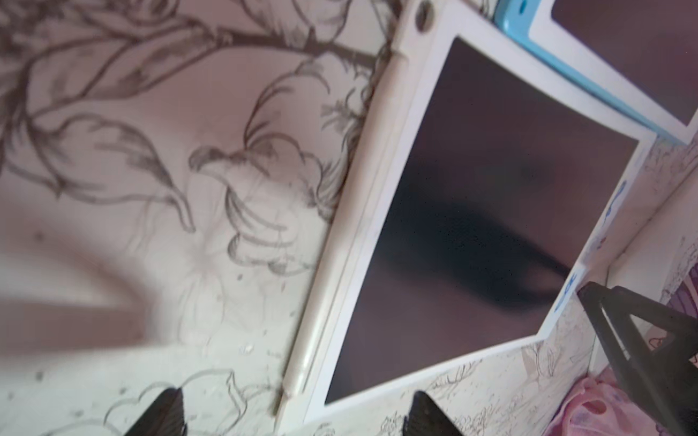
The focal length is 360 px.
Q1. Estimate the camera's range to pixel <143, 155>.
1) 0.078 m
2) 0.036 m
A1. 1)

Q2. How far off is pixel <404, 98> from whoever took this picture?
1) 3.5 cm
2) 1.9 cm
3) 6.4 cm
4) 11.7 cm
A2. 4)

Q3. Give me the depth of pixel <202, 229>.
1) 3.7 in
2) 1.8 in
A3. 1)

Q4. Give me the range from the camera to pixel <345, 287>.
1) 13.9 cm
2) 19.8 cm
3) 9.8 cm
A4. 1)

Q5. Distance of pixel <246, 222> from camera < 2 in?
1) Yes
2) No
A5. 2)

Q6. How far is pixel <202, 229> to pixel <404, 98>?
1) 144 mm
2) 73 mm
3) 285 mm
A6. 2)

